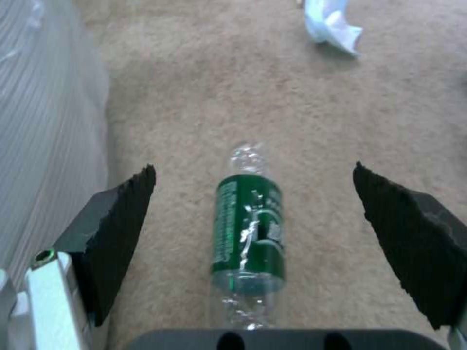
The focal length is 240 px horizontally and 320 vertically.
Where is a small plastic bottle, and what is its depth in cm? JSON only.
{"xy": [248, 266], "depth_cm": 15.4}
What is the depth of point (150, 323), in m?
0.198
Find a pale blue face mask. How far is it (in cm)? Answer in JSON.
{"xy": [326, 23], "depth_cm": 34.9}
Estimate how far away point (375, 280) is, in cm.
20.6
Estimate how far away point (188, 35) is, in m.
0.429
